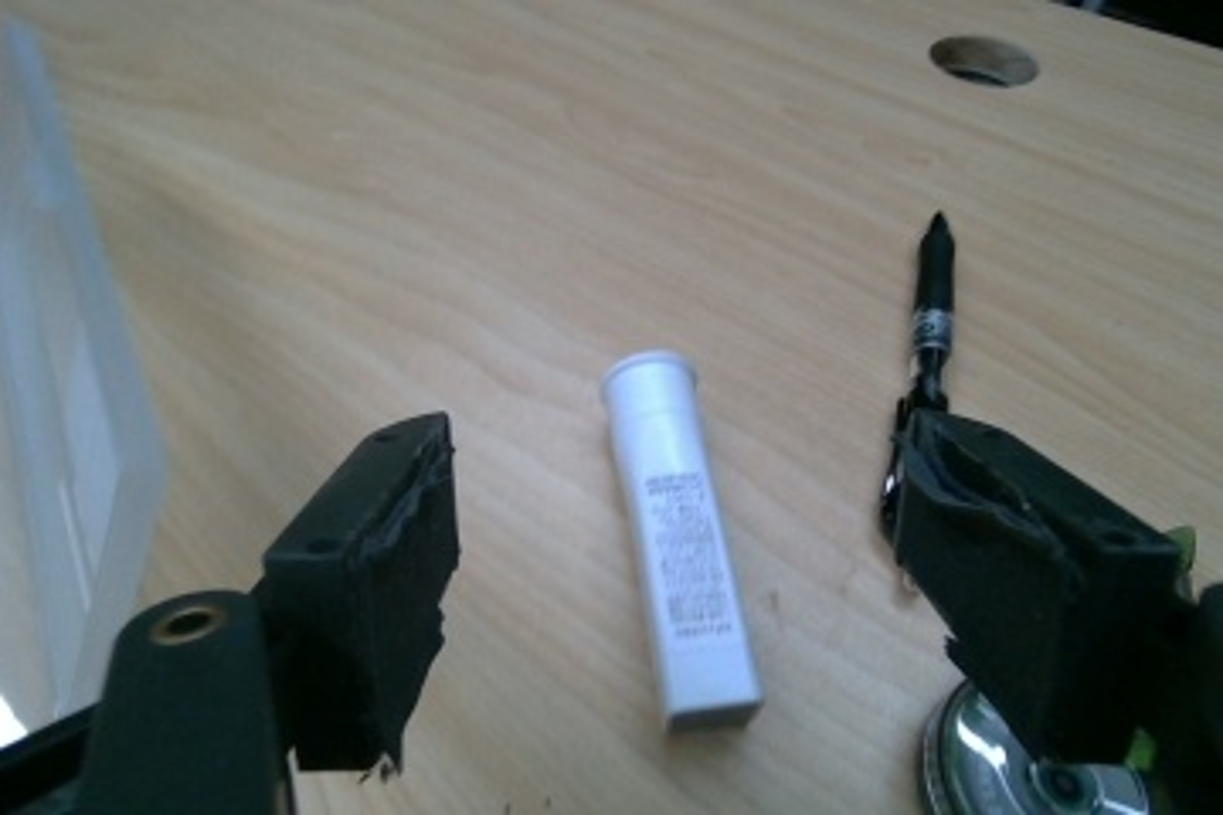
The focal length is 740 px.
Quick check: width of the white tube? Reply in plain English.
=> Side to side, the width of the white tube is about 1.9 cm.
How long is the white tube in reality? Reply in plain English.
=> Tip to tip, the white tube measures about 8.9 cm.
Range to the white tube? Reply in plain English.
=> The white tube is at a depth of 15.8 cm.
